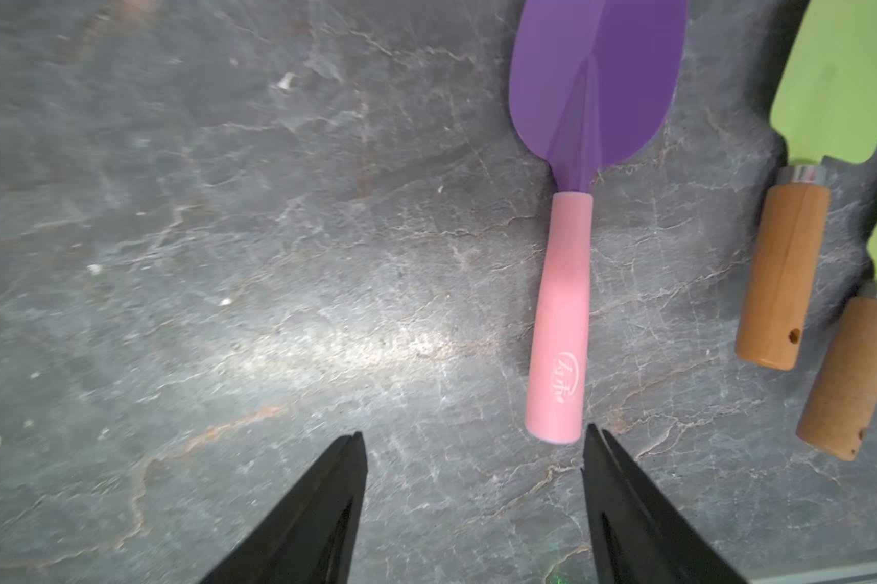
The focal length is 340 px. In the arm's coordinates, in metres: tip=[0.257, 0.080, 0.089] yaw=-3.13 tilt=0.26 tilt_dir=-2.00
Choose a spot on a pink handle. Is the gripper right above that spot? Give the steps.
Pink handle: at (558, 361)
Spot straight below the gripper: (452, 336)
Gap right in the image ~ 0.043 m
Gap up in the image ~ 0.003 m
Image right, in the arm's axes = (cos(yaw), sin(yaw)) = (cos(-3.13), sin(-3.13)) = (-1.000, -0.012)
Image up, in the arm's axes = (-sin(yaw), cos(yaw)) = (0.012, -1.000)
Move = gap right * image right + gap up * image up = 0.043 * (-1.000, -0.012) + 0.003 * (0.012, -1.000) = (-0.043, -0.004) m
Target = tip + move = (0.257, 0.080) + (-0.043, -0.004) = (0.214, 0.076) m
Length of the move = sqrt((-0.043)**2 + (-0.004)**2) = 0.043 m
Lined up (within 0.02 m)? 0.043 >= 0.02, so no
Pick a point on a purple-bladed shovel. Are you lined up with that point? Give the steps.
Purple-bladed shovel: at (602, 25)
Spot straight below the gripper: (452, 336)
Gap right in the image ~ 0.062 m
Gap up in the image ~ 0.130 m
Image right, in the arm's axes = (cos(yaw), sin(yaw)) = (cos(-3.13), sin(-3.13)) = (-1.000, -0.012)
Image up, in the arm's axes = (-sin(yaw), cos(yaw)) = (0.012, -1.000)
Move = gap right * image right + gap up * image up = 0.062 * (-1.000, -0.012) + 0.130 * (0.012, -1.000) = (-0.060, -0.131) m
Target = tip + move = (0.257, 0.080) + (-0.060, -0.131) = (0.197, -0.051) m
Length of the move = sqrt((-0.060)**2 + (-0.131)**2) = 0.144 m
Lined up (within 0.02 m)? 0.144 >= 0.02, so no
